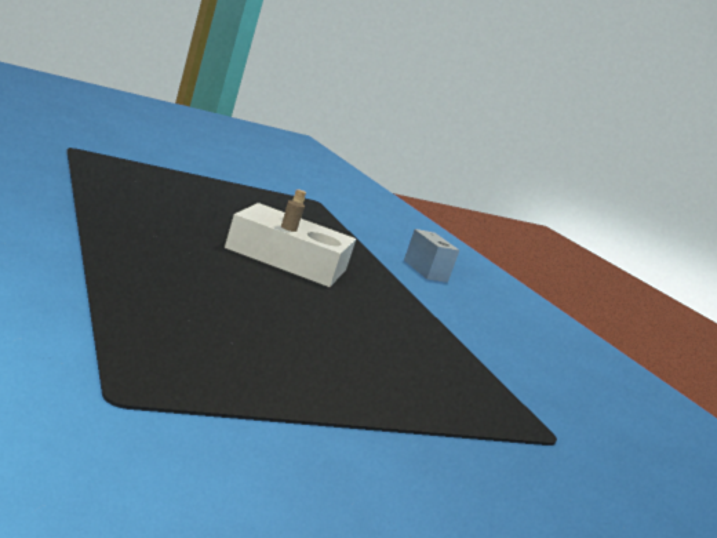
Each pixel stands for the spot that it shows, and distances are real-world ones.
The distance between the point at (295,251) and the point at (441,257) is 23 centimetres.
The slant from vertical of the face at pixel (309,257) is 0°.
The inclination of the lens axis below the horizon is 16°.
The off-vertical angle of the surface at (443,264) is 0°.
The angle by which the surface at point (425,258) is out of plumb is 0°.
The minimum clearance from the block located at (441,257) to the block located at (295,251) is 13 centimetres.
